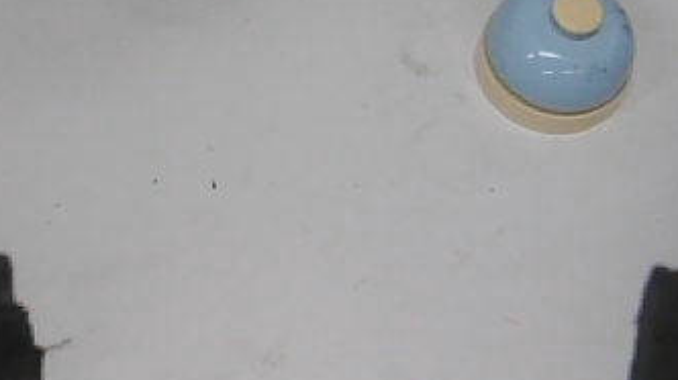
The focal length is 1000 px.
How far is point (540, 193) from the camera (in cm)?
39.0
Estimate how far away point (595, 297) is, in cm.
37.0
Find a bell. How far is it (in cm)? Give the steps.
Position in the image: (562, 54)
Edges: (484, 25), (628, 82)
Apparent size = sqrt((628 - 484)^2 + (82 - 25)^2) = 155 px
Real size: about 6.0 cm
Distance from the camera = focal length * real size / apparent size = 1000 * 6.0 / 155 = 38.7 cm
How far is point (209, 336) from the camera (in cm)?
35.5
